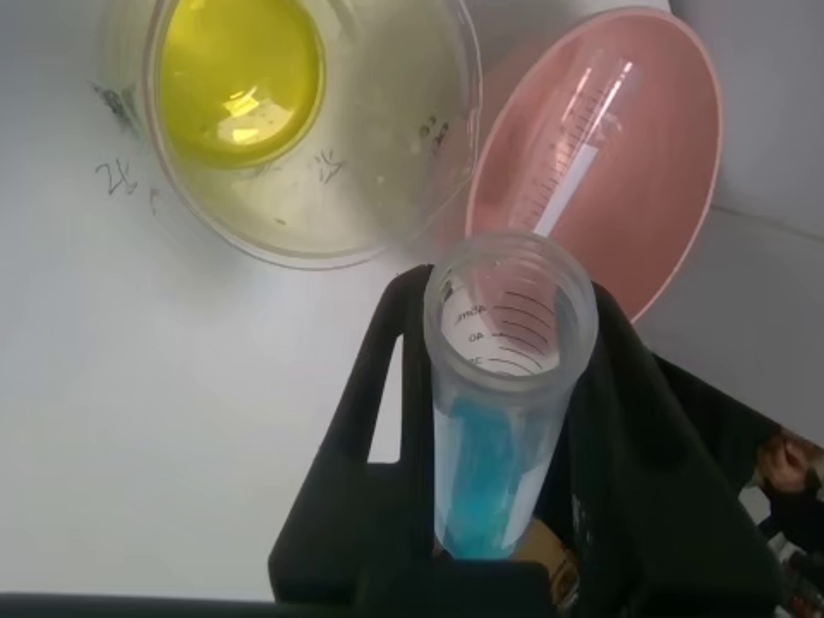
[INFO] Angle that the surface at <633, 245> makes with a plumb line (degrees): 22
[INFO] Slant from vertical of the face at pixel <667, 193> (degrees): 23
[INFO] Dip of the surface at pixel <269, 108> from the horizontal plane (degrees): 1
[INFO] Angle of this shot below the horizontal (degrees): 51
